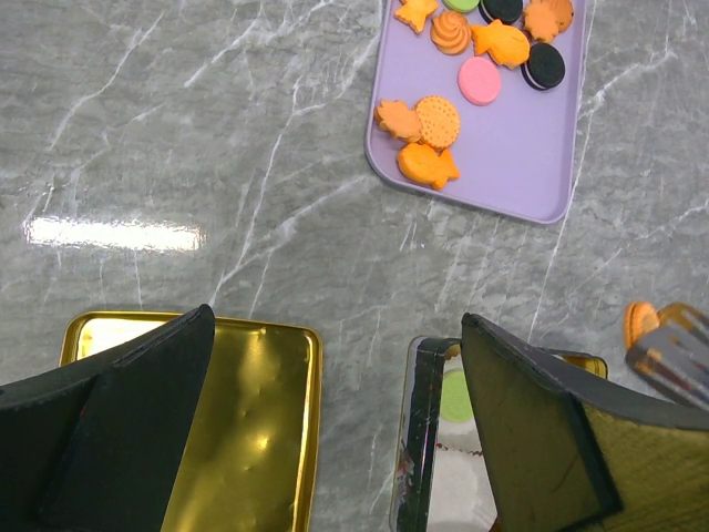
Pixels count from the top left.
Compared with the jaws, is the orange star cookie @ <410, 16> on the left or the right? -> Right
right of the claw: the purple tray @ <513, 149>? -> Yes
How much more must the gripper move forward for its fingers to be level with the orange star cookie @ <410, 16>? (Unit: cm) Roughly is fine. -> Approximately 34 centimeters
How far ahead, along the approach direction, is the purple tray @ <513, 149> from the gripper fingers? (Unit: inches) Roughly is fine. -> Approximately 11 inches
